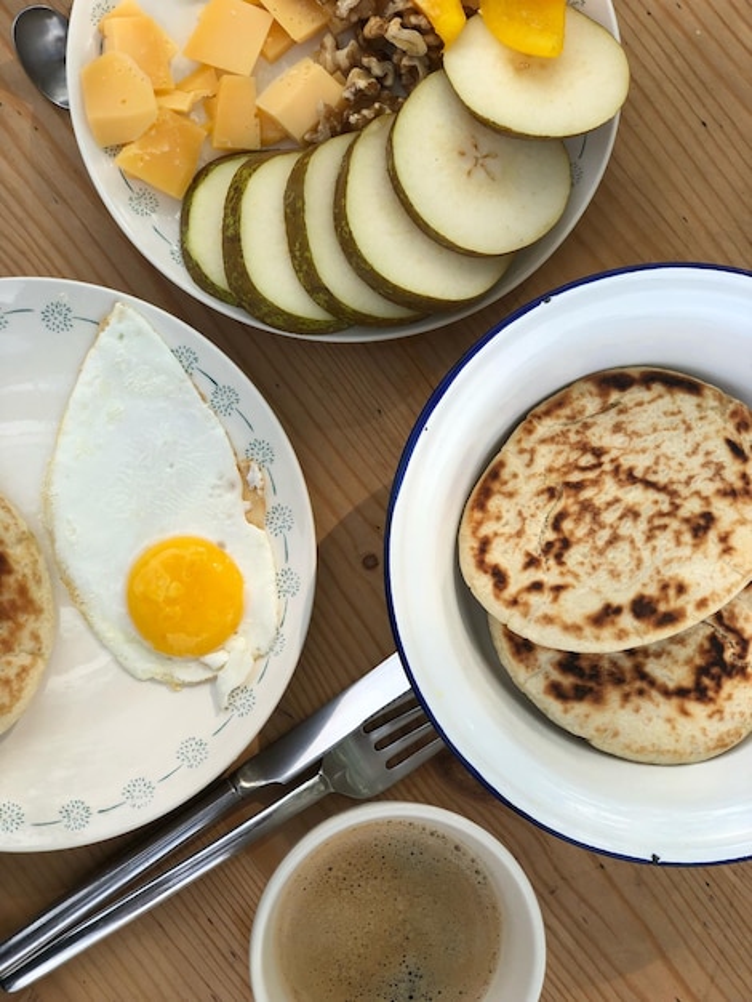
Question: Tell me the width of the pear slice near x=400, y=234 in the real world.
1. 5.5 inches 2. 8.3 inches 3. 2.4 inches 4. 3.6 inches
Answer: 3. 2.4 inches

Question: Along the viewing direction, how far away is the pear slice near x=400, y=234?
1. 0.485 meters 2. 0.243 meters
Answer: 1. 0.485 meters

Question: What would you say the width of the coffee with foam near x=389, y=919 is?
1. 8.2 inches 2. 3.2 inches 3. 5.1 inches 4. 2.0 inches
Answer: 2. 3.2 inches

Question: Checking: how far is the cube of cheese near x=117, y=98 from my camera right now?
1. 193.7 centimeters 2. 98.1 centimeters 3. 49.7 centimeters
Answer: 3. 49.7 centimeters

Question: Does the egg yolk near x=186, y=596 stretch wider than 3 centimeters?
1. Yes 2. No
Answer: 1. Yes

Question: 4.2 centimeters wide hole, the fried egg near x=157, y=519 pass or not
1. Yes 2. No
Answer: 2. No

